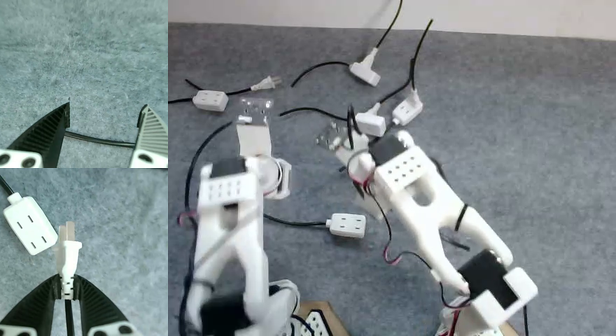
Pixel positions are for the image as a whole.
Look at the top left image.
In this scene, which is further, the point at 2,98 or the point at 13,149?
the point at 2,98

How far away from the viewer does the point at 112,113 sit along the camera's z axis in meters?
0.168

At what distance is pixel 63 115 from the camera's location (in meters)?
0.118

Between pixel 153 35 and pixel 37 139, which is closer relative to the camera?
pixel 37 139

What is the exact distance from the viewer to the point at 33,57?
0.535 ft

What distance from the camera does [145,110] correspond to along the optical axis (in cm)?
11.7

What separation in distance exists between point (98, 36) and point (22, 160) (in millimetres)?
129

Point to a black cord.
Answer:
(98, 140)

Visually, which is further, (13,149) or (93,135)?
(93,135)

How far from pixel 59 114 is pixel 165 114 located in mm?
113

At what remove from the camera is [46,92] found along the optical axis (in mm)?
166

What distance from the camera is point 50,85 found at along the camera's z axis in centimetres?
16.5

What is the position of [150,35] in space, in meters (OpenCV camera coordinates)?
(0.064, -0.048, 0.160)

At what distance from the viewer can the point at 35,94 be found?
167 millimetres

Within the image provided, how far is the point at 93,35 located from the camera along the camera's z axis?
16.0 cm

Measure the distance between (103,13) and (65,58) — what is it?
5.9 centimetres

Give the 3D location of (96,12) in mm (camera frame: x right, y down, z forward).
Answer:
(13, -71, 159)

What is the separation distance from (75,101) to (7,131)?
0.083 metres
